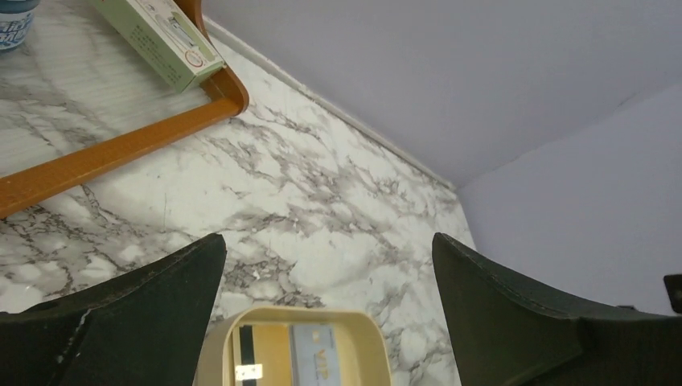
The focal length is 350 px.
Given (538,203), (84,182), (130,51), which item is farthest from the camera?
(538,203)

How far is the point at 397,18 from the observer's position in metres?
0.49

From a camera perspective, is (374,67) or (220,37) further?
(374,67)

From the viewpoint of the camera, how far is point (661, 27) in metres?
0.56

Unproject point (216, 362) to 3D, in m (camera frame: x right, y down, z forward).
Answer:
(-0.088, 0.114, 0.239)

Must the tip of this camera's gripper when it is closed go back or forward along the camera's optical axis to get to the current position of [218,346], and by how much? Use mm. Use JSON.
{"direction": "forward", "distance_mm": 95}

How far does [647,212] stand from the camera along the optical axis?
2.197ft

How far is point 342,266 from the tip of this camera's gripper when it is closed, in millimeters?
298

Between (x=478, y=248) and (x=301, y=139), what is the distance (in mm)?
593

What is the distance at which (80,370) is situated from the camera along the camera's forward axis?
6.6 cm

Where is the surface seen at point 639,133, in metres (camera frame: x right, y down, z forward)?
(0.606, -0.130, 0.707)

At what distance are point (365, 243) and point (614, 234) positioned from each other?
551mm

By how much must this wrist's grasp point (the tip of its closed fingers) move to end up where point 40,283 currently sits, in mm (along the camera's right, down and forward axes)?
(-180, 34, 63)

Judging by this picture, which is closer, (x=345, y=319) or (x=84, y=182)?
(x=84, y=182)

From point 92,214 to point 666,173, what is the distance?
90.5cm

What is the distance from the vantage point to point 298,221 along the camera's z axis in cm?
41.4

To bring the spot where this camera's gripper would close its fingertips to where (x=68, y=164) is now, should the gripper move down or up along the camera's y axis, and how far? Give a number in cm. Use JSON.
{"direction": "up", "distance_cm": 4.1}

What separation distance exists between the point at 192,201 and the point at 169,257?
222 millimetres

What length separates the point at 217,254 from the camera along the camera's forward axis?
13.8 centimetres

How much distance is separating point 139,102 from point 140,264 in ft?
0.51

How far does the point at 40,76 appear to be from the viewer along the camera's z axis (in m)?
0.26

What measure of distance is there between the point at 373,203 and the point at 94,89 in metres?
0.39

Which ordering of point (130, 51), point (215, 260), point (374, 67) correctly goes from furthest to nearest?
point (374, 67) > point (130, 51) > point (215, 260)

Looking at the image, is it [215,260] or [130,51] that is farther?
[130,51]

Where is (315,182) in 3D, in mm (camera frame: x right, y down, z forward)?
(-39, -19, 474)

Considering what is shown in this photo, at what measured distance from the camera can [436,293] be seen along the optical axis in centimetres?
59.5

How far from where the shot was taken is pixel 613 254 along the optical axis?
0.69m
